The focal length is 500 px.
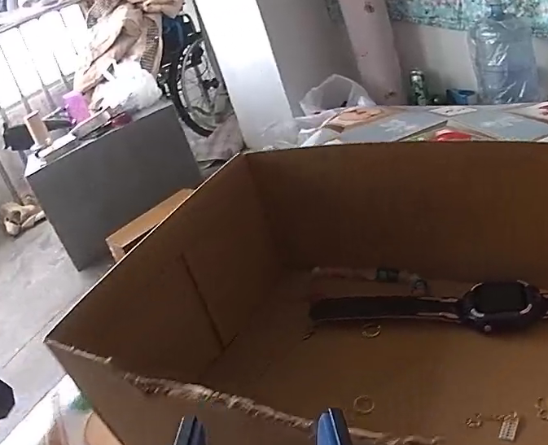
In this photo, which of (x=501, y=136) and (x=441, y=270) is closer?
(x=441, y=270)

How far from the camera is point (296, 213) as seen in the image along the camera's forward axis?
15.70 inches

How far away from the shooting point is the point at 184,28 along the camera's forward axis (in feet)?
7.14

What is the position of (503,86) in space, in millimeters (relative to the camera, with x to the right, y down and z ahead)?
(923, -582, 1842)

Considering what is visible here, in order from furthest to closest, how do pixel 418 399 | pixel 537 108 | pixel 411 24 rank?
pixel 411 24 → pixel 537 108 → pixel 418 399

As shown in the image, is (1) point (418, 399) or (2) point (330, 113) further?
(2) point (330, 113)

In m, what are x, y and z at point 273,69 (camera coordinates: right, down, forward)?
(0.000, -0.606, 1.913)

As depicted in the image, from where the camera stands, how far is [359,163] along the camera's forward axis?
0.35 metres

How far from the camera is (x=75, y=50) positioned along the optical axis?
8.503ft

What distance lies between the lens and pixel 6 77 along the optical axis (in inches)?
92.92

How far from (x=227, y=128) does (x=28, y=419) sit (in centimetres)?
198.9

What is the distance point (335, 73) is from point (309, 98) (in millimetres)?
342

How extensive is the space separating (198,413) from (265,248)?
9.23 inches

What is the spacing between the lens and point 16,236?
7.388 ft

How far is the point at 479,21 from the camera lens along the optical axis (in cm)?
182.8

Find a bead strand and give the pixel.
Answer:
(370, 276)

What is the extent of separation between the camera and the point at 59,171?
1534mm

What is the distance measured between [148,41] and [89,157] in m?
0.72
